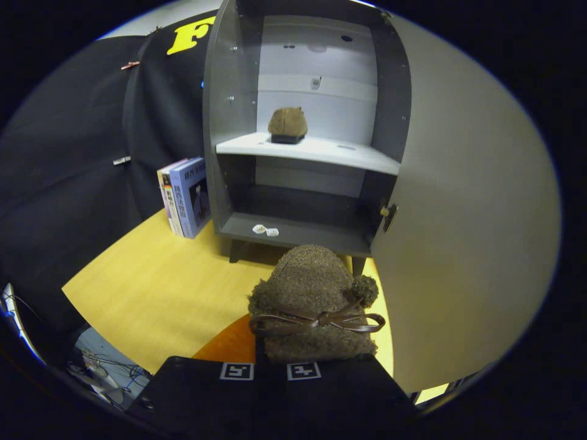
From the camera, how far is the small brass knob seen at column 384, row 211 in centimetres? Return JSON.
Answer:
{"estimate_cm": 34.7}
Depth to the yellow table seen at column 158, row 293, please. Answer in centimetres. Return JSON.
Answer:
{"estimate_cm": 36.3}
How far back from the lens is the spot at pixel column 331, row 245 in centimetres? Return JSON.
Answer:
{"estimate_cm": 40.4}
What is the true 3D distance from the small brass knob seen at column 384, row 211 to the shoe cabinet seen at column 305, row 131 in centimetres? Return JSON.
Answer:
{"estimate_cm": 24.9}
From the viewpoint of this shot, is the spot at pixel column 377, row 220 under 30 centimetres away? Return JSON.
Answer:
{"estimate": false}
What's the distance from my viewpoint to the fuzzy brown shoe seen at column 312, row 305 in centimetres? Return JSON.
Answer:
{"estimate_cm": 11.1}
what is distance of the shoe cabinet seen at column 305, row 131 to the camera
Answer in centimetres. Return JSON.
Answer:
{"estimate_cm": 39.6}
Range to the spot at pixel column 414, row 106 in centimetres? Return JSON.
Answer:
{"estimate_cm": 23.3}
